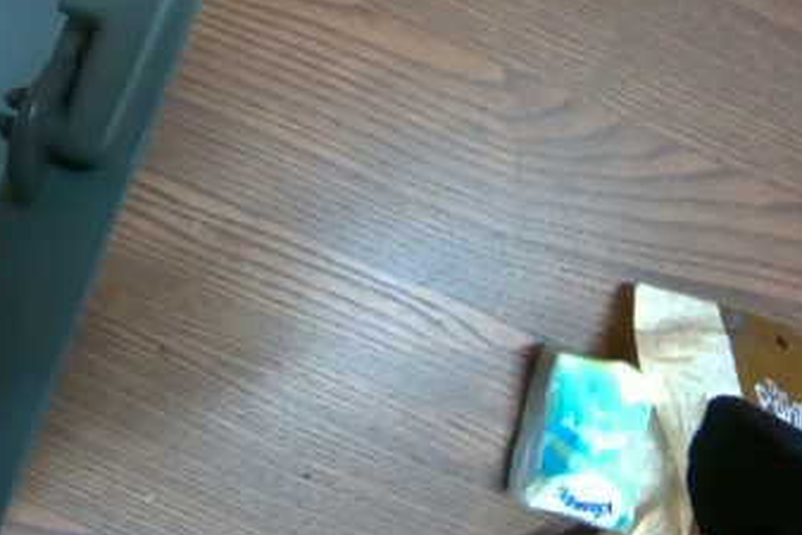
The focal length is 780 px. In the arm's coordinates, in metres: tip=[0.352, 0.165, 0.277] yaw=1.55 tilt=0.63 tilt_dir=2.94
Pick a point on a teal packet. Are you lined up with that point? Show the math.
Teal packet: at (584, 450)
Spot straight below the gripper: (242, 318)
Offset right in the picture ≈ 0.154 m
Offset up in the picture ≈ -0.057 m
Picture right, in the arm's axes = (cos(yaw), sin(yaw)) = (cos(1.55), sin(1.55)) = (0.021, 1.000)
Picture up, in the arm's axes = (-sin(yaw), cos(yaw)) = (-1.000, 0.021)
Move = offset right × picture right + offset up × picture up = 0.154 × (0.021, 1.000) + (-0.057) × (-1.000, 0.021) = (0.060, 0.153) m
Target = tip + move = (0.352, 0.165) + (0.060, 0.153) = (0.412, 0.318) m
Distance to move = √(0.060² + 0.153²) = 0.164 m
Lined up (within 0.02 m)? 0.164 ≥ 0.02, so no
